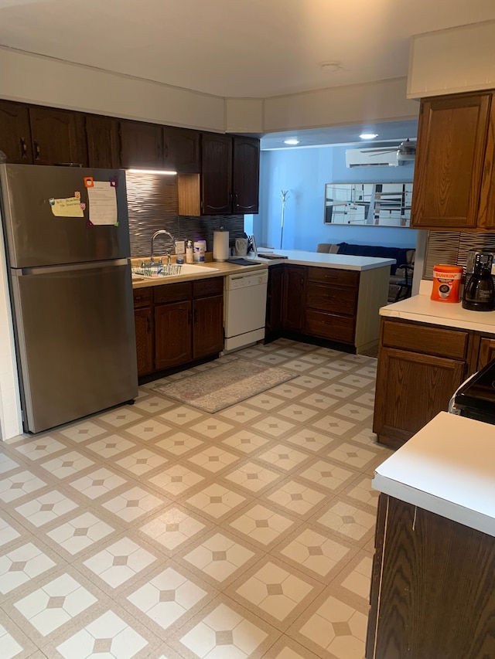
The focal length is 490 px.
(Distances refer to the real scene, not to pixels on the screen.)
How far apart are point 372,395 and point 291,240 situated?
5343 millimetres

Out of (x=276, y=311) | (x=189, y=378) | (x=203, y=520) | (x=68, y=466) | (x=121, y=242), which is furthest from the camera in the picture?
(x=276, y=311)

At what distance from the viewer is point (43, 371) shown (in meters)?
3.06

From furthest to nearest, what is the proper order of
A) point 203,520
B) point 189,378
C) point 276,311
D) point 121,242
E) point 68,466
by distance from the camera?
1. point 276,311
2. point 189,378
3. point 121,242
4. point 68,466
5. point 203,520

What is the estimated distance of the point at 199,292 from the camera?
4.29 meters

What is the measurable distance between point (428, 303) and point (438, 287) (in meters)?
0.14

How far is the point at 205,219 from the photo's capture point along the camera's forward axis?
16.6 ft

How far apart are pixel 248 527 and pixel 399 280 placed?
5.63 m

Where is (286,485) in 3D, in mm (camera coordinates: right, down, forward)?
(211, 845, 2645)

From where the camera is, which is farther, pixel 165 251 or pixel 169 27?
pixel 165 251

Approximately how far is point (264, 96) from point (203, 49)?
1607 mm

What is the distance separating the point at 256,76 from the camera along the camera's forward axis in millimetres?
3727

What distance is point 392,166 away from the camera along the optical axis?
753 centimetres

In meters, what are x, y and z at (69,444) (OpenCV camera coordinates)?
(-1.10, 0.72, 3.04)

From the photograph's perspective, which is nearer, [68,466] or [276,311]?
[68,466]

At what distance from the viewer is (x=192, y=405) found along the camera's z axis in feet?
11.9

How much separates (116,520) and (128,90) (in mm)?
3100

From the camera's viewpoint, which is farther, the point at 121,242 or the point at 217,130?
the point at 217,130

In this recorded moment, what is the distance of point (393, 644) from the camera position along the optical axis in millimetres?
1160

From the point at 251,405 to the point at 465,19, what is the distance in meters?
2.68

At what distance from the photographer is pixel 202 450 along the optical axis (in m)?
3.00

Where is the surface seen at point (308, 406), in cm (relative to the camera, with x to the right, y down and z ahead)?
(45, 58, 365)

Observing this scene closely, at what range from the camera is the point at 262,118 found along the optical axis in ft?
15.2
